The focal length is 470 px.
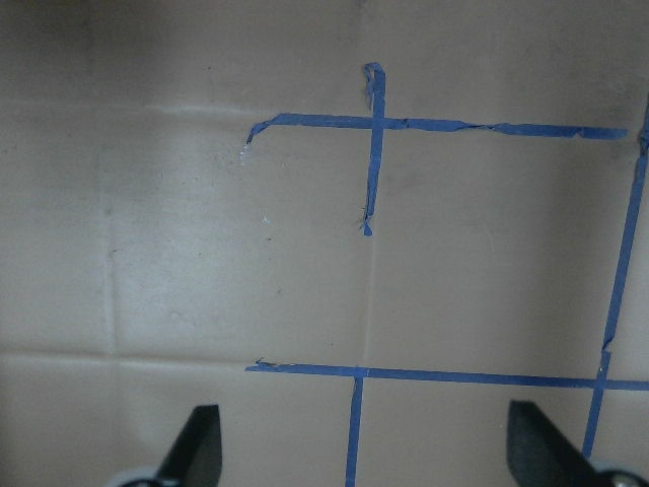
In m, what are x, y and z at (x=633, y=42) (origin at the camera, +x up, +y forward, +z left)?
(0.172, 0.399, -0.262)

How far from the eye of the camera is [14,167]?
0.433 metres

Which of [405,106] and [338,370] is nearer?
[405,106]

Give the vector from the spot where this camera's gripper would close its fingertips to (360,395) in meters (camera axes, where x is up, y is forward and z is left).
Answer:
(-0.096, 0.317, -0.022)

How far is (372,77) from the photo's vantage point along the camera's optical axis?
0.410 meters

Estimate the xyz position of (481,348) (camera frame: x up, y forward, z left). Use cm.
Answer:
(-10.3, 46.3, -15.2)

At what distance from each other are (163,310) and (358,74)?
28.8 centimetres

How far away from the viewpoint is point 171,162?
0.430m

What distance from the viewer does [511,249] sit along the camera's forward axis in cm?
44.1

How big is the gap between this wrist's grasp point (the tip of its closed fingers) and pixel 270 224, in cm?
29.7

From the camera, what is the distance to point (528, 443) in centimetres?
12.9

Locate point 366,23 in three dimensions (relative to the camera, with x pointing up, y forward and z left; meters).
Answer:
(0.186, 0.400, -0.034)

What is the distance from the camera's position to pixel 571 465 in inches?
4.32

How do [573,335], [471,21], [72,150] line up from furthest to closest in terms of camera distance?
1. [573,335]
2. [72,150]
3. [471,21]

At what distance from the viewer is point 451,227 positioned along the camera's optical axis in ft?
1.436

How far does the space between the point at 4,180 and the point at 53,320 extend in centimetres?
14.1

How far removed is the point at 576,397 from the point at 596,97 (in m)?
0.289

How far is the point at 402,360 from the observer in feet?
1.536

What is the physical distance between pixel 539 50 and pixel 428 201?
0.158 meters

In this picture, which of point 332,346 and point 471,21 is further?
point 332,346

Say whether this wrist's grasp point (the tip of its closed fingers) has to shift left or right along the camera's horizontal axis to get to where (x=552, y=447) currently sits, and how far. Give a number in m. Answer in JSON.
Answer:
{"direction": "right", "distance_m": 0.044}

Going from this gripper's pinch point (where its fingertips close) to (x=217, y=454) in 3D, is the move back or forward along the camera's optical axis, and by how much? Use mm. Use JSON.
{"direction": "back", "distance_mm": 18}

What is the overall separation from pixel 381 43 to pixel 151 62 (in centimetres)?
20.0

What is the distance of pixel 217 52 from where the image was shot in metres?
0.408

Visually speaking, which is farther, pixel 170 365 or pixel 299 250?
pixel 170 365

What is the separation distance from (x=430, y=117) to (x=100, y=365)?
1.315 ft

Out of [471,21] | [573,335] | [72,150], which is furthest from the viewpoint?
[573,335]
